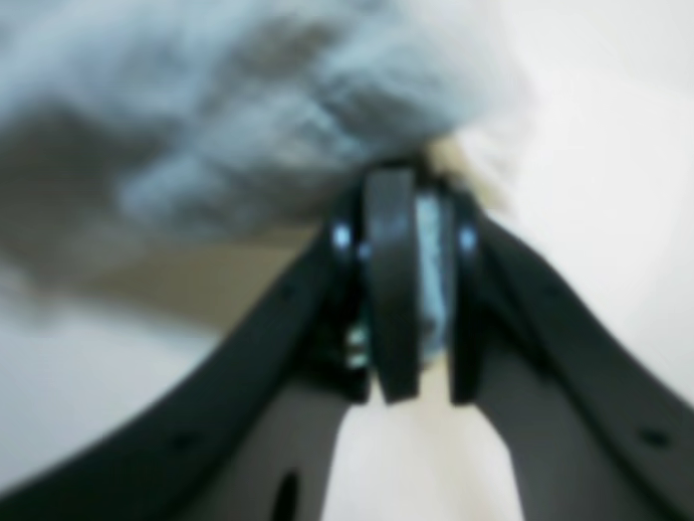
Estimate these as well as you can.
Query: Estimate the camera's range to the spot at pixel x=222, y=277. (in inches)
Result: Roughly 7.1 in
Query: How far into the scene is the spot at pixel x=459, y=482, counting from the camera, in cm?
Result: Roughly 22.7 cm
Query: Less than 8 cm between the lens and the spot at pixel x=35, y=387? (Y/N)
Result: N
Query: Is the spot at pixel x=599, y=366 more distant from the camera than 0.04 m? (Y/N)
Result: Y
